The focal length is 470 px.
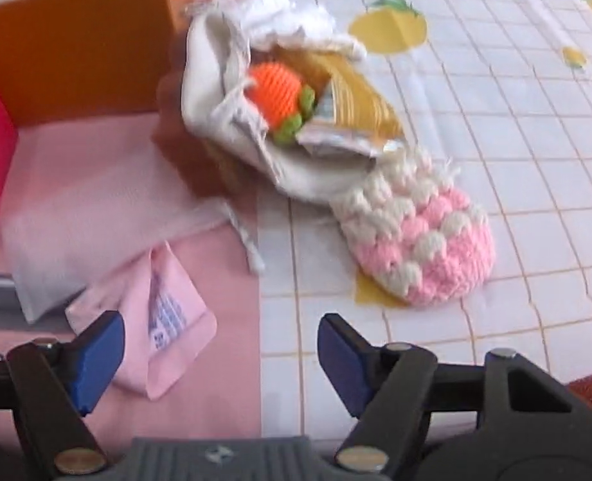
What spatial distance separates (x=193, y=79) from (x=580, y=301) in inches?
10.95

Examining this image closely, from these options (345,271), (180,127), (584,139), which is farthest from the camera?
(584,139)

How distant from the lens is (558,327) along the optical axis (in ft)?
0.872

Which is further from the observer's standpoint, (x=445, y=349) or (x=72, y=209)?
(x=72, y=209)

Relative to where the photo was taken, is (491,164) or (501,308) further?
(491,164)

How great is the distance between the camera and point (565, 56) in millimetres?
416

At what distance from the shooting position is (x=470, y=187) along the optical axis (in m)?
0.324

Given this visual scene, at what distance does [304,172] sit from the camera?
292mm

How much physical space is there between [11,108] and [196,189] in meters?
0.177

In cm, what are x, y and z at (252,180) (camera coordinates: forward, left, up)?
(32.0, 2.9, 4.0)

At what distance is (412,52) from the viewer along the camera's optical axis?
1.318ft

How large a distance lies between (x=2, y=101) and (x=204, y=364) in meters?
0.256

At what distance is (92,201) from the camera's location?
305mm

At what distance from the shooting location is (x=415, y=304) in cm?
27.4

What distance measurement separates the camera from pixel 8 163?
1.053ft

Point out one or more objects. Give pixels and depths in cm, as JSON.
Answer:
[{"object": "crocheted pink-and-white pouch", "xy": [420, 235], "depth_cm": 26.3}, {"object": "folded pink cloth", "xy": [160, 331], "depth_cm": 24.4}, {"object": "tabletop", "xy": [520, 45], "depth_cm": 42.1}, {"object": "cream drawstring bag", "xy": [231, 97], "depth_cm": 24.0}, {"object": "orange knitted toy", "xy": [277, 90], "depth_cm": 27.2}]

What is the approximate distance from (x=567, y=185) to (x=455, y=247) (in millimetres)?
146

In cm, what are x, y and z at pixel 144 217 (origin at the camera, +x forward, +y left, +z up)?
(29.5, 9.6, 1.4)
